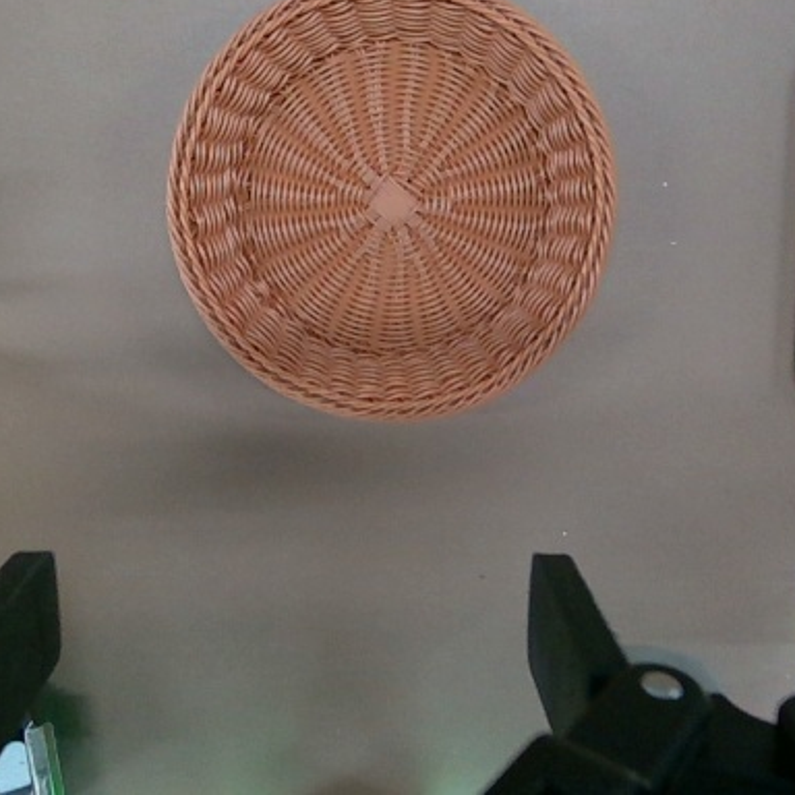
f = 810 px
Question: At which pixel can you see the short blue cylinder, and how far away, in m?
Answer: No short blue cylinder in view, so I can't say.

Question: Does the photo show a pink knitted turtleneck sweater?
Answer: No

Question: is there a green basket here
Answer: No

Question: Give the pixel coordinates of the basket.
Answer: (392, 195)

